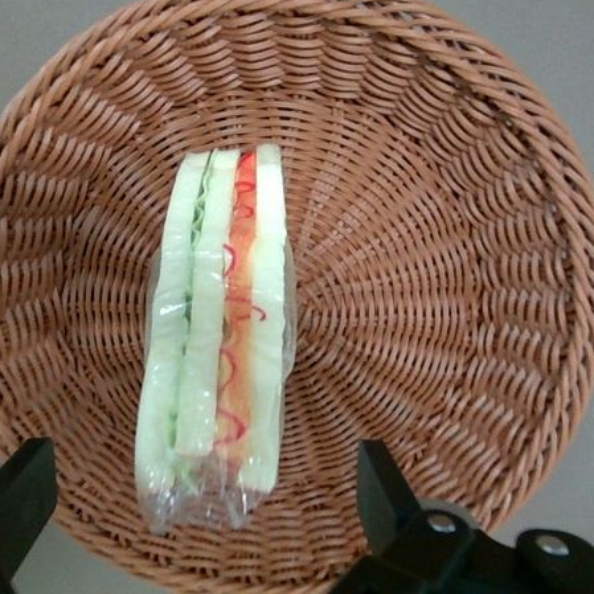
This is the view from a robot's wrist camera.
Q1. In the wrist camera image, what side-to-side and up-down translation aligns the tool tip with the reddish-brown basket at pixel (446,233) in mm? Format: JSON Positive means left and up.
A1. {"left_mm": -113, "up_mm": 61}

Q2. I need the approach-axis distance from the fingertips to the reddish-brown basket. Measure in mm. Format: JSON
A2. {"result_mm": 106}

